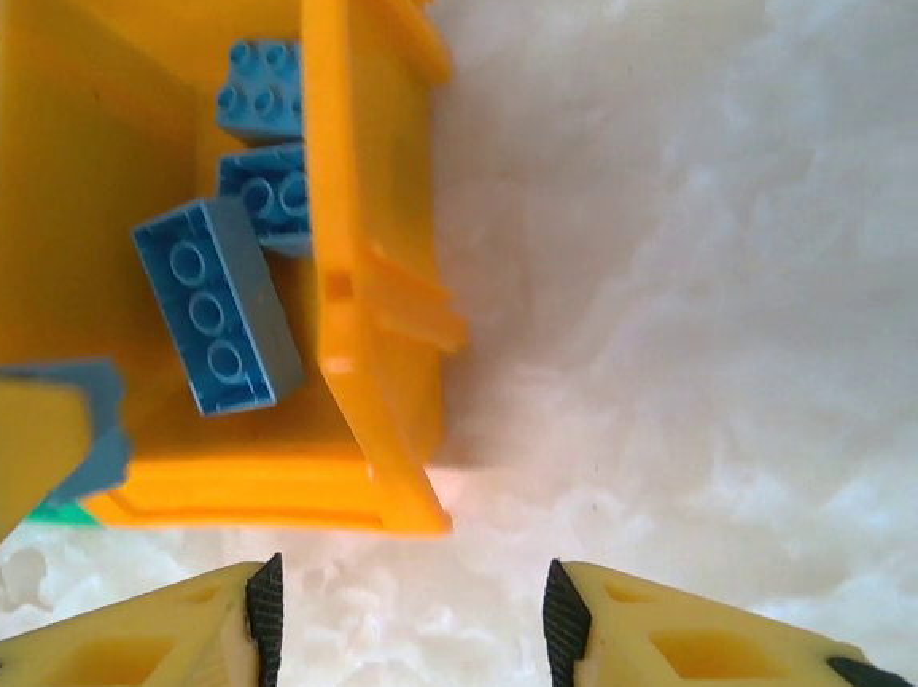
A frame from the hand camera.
**displacement to the blue plastic brick near [202, 255], fingertip origin, gripper axes
No need to be exact.**
6cm left, 2cm up and 11cm forward in the hand's frame.

**What lateral offset separates the orange bin near [107, 62] from the gripper's fingertips? No need to be exact.**
Just about 10cm left.

**Measure the sideways offset of the blue lego near [266, 178] from the jaws. No need to be exact.**
Close to 5cm left.

**What's the camera depth reading for the orange bin near [107, 62]? No need to be exact.**
Approximately 21cm.

**Along the gripper's pointing direction, would the blue lego near [266, 178] lie beyond a 6.7cm advance?**
yes

